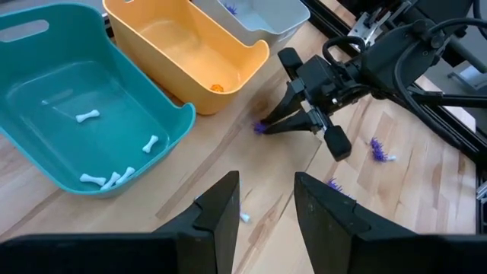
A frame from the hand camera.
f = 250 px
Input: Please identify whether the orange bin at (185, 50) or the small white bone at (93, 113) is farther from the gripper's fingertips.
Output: the orange bin
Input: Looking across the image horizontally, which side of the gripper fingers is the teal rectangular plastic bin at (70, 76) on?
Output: left
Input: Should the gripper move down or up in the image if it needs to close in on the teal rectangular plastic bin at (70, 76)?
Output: up
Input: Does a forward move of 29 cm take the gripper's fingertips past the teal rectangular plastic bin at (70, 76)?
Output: yes
